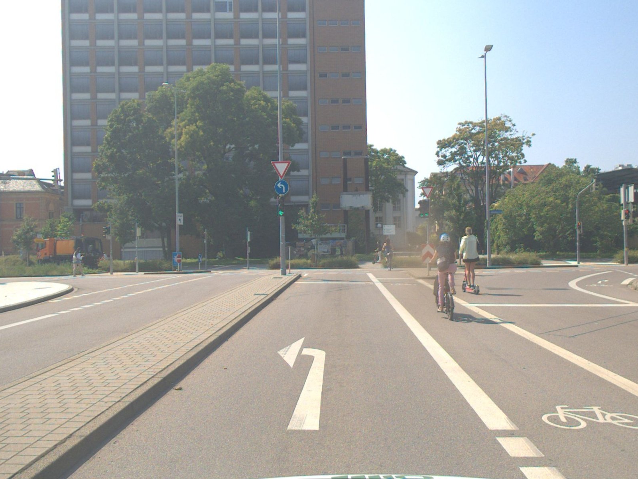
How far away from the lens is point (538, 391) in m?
6.54

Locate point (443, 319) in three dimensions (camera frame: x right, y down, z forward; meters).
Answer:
(2.46, 1.51, 12.66)

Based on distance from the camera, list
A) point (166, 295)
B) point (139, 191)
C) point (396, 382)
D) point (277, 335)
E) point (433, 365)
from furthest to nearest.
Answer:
1. point (139, 191)
2. point (166, 295)
3. point (277, 335)
4. point (433, 365)
5. point (396, 382)

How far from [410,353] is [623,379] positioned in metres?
2.78

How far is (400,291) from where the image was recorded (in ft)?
64.8

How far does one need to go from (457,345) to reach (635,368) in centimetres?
246

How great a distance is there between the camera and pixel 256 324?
11.8 metres

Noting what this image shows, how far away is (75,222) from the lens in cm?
8102

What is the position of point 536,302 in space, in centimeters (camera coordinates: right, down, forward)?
(557, 153, 1624)

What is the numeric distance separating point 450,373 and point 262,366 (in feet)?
7.48

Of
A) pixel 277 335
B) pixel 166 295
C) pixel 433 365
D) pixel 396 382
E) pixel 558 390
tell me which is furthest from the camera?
pixel 166 295

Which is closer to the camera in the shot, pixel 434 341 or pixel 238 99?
pixel 434 341

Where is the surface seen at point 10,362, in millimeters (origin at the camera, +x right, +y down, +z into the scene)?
(-4080, 1548, 8722)

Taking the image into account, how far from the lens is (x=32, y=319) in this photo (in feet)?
46.6

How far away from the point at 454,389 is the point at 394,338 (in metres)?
3.41

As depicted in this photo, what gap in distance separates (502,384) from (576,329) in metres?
4.91

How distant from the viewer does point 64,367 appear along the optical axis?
7.29 metres

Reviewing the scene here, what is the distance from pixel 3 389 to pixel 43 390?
373 millimetres

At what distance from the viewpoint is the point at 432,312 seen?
13.6m

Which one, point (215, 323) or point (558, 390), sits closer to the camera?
point (558, 390)

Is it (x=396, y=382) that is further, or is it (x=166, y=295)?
(x=166, y=295)

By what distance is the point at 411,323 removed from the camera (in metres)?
12.1

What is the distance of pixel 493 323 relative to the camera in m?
12.0
